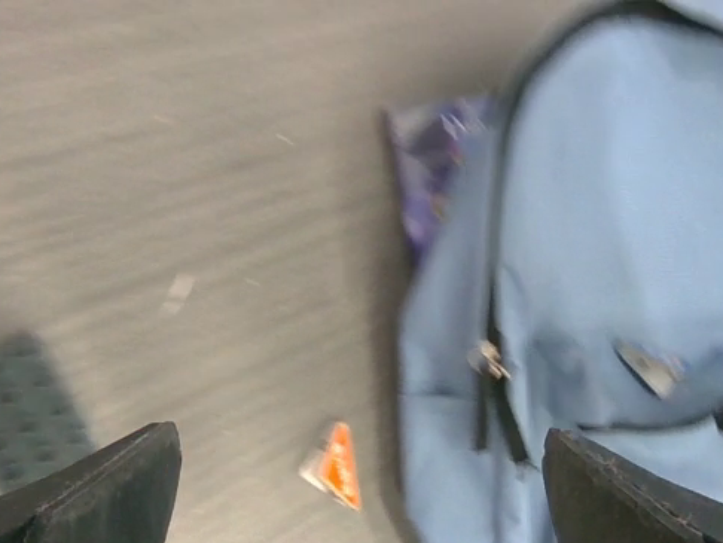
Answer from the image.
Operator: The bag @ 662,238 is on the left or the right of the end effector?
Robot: right
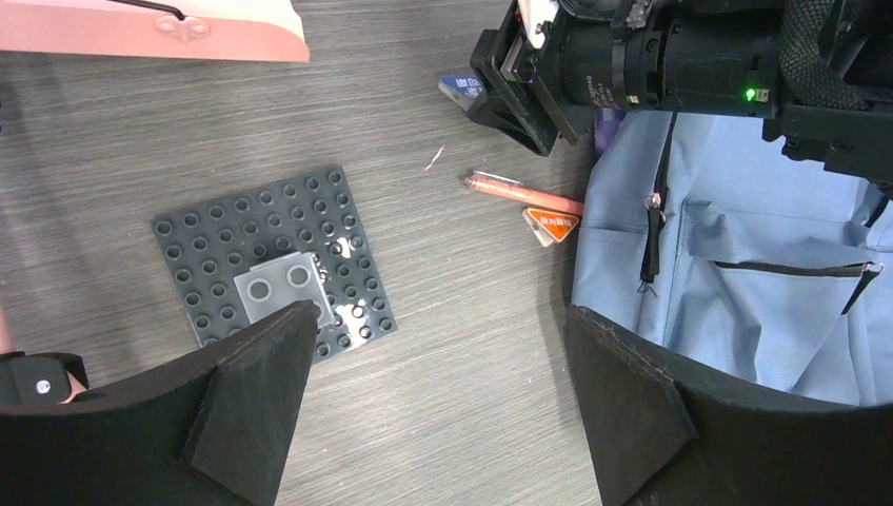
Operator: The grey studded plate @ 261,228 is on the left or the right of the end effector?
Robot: left
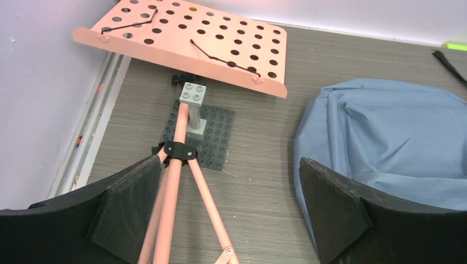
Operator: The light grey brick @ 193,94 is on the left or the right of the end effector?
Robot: left
